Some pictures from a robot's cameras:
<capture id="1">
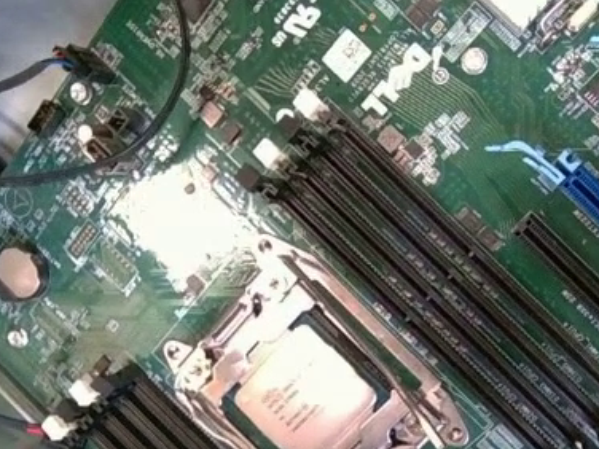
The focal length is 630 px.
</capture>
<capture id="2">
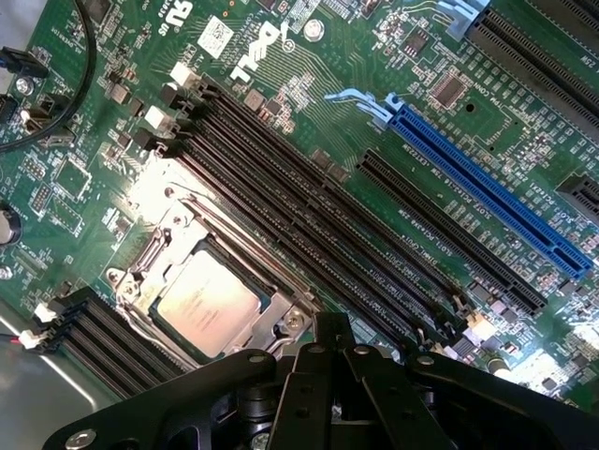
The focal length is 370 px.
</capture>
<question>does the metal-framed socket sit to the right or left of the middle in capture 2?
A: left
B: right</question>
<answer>A</answer>
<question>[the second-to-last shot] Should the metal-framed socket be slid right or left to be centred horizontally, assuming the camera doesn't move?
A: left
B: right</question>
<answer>A</answer>
